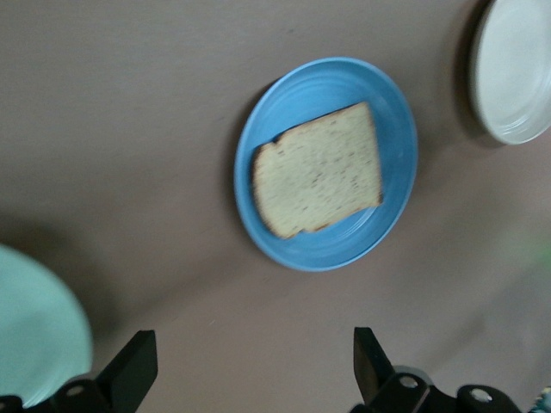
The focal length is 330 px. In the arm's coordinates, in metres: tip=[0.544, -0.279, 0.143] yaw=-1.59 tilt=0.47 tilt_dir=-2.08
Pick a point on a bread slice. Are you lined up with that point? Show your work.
Bread slice: pixel (316, 175)
Going straight down, the gripper lands at: (196, 235)
Gap right in the picture ≈ 0.111 m
Gap up in the picture ≈ 0.045 m
Picture right, in the arm's axes = (cos(yaw), sin(yaw)) = (cos(-1.59), sin(-1.59)) = (-0.019, -1.000)
Picture up, in the arm's axes = (-sin(yaw), cos(yaw)) = (1.000, -0.019)
Move = gap right · picture right + gap up · picture up = 0.111 · (-0.019, -1.000) + 0.045 · (1.000, -0.019) = (0.043, -0.112) m
Goal = tip + move = (0.544, -0.279) + (0.043, -0.112) = (0.587, -0.391) m
Distance to move = √(0.043² + (-0.112)²) = 0.120 m
Lined up (within 0.02 m)? 0.120 ≥ 0.02, so no
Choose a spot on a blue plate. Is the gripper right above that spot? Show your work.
Blue plate: pixel (322, 86)
Going straight down, the gripper lands at: (196, 235)
Gap right in the picture ≈ 0.124 m
Gap up in the picture ≈ 0.124 m
Picture right, in the arm's axes = (cos(yaw), sin(yaw)) = (cos(-1.59), sin(-1.59)) = (-0.019, -1.000)
Picture up, in the arm's axes = (-sin(yaw), cos(yaw)) = (1.000, -0.019)
Move = gap right · picture right + gap up · picture up = 0.124 · (-0.019, -1.000) + 0.124 · (1.000, -0.019) = (0.122, -0.126) m
Goal = tip + move = (0.544, -0.279) + (0.122, -0.126) = (0.666, -0.405) m
Distance to move = √(0.122² + (-0.126)²) = 0.175 m
Lined up (within 0.02 m)? 0.175 ≥ 0.02, so no
